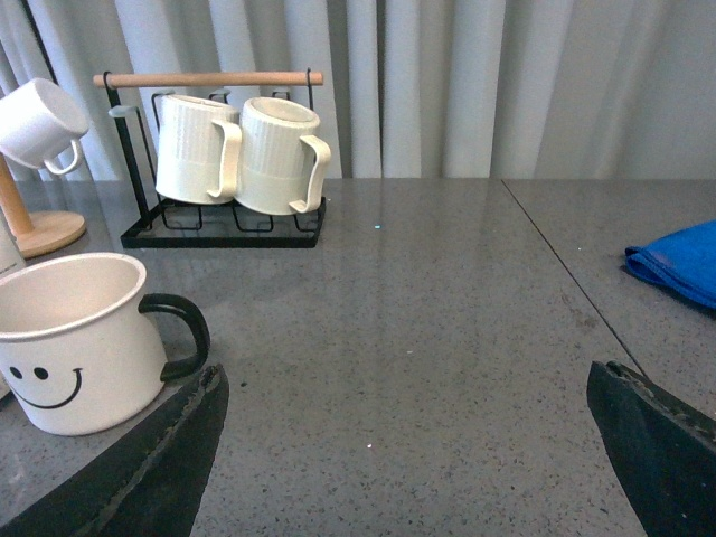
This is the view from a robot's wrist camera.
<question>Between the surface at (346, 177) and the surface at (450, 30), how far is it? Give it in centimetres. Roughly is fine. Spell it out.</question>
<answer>twenty-six centimetres</answer>
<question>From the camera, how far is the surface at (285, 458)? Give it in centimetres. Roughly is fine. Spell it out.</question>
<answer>twenty-six centimetres</answer>
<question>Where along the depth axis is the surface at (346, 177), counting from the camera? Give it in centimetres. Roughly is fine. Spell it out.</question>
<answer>seventy-three centimetres</answer>
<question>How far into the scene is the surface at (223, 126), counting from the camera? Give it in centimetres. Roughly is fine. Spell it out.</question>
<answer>forty-two centimetres</answer>
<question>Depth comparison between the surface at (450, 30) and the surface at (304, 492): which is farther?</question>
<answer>the surface at (450, 30)</answer>
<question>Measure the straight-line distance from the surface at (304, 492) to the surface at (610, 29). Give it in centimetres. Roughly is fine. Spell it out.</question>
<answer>seventy-one centimetres</answer>
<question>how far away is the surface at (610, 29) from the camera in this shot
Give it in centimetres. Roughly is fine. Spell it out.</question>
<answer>sixty-two centimetres</answer>
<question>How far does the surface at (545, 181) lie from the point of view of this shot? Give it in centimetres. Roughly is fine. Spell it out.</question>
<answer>sixty-eight centimetres</answer>
